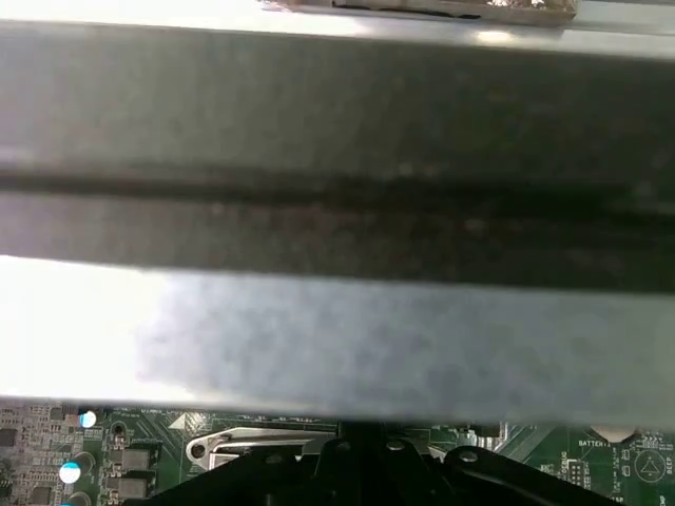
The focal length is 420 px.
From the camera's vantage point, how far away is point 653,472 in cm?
16.4

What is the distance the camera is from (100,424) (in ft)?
0.531

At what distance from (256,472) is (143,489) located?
0.084 meters

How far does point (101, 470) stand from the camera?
0.524 ft

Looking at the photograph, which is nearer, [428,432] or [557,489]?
[557,489]

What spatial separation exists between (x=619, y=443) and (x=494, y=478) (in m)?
0.101

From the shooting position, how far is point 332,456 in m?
0.107

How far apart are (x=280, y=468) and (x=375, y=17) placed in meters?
0.205

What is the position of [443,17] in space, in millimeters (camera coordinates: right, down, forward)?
(54, -120, 207)

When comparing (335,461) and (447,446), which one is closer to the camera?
(335,461)

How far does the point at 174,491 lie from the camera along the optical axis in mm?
89

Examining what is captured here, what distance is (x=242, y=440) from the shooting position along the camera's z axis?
0.527 ft

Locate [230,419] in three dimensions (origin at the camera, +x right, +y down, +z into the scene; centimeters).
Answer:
(-4.1, 6.3, 16.2)

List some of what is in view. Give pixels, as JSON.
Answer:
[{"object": "grey case wall", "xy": [338, 317]}]

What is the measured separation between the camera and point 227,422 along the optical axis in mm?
162

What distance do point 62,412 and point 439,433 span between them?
148 millimetres

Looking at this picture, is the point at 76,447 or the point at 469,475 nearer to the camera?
the point at 469,475

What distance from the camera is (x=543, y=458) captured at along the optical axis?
0.164m
